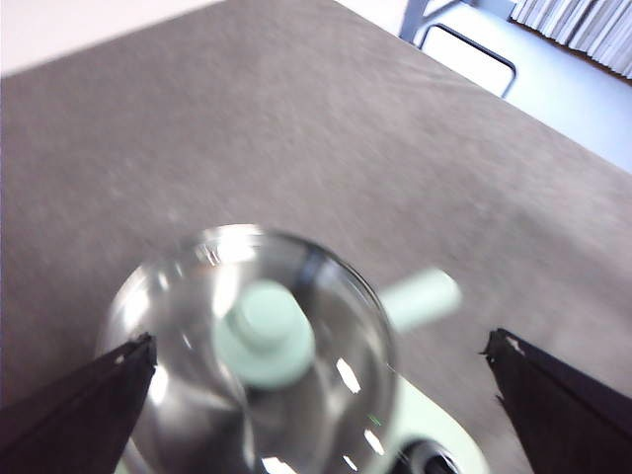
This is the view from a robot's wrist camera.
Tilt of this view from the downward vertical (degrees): 40
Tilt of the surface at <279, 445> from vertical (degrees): 77
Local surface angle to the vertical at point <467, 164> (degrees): 90
